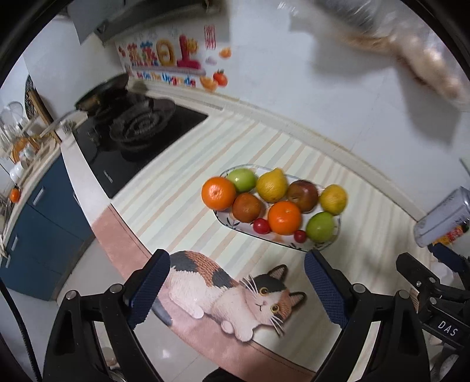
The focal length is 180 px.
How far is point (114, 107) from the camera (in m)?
0.595
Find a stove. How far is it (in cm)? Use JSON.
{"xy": [128, 132], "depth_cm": 50.0}
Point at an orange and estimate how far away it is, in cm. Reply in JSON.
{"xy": [219, 192], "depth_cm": 31.5}
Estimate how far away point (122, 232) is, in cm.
35.3
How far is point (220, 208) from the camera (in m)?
0.323
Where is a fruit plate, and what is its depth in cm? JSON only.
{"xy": [226, 218], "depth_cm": 34.9}
